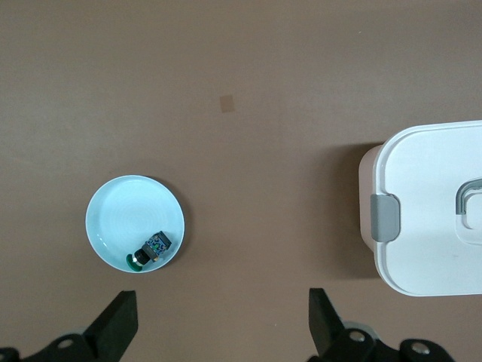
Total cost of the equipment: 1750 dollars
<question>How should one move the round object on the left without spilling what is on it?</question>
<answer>Keep it level and move slowly.</answer>
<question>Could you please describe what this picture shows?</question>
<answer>The picture shows a pale blue round dish holding a small dark patterned object, beside a white-lidded container on a plain brown surface, with dark gripper parts at the lower edge.</answer>
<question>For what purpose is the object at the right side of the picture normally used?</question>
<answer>It is normally used for storing items.</answer>
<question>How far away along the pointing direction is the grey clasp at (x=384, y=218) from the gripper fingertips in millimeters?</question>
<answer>230 mm</answer>
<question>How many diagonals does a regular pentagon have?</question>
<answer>A regular pentagon has five diagonals.</answer>
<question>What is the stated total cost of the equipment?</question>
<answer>The stated total cost is 1750 dollars.</answer>
